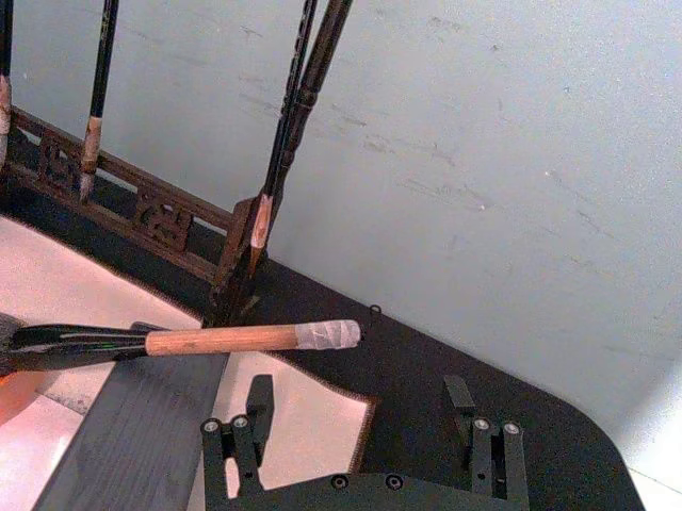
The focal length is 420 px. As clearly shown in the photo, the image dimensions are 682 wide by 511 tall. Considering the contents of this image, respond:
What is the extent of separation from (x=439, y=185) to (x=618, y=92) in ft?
0.541

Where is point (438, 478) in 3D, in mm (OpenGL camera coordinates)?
(73, -163, -304)

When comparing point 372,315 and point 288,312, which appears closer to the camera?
point 288,312

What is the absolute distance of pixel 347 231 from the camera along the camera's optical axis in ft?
1.503

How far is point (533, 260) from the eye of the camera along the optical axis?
415 millimetres

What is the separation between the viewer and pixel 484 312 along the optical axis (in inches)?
17.64

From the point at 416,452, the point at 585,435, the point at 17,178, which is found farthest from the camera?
the point at 585,435

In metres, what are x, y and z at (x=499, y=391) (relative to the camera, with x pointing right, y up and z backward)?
(0.162, -0.136, -0.420)

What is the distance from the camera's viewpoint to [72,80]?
0.486m

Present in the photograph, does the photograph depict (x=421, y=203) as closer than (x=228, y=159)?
Yes

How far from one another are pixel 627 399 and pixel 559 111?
12.20 inches

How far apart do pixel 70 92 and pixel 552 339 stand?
61.2cm

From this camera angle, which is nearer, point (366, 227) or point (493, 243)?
point (493, 243)

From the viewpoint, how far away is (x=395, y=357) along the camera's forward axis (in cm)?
41.1

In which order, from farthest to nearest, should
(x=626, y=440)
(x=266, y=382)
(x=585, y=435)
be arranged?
1. (x=626, y=440)
2. (x=585, y=435)
3. (x=266, y=382)

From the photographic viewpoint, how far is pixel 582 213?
0.388m

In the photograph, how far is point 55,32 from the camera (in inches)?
18.50

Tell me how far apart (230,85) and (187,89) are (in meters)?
0.053

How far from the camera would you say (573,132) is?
36.7 centimetres

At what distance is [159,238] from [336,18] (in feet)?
0.678

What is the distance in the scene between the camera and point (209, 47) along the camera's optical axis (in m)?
0.429

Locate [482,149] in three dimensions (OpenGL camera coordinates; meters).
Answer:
(0.135, 0.100, -0.393)

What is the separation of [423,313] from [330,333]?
0.270m
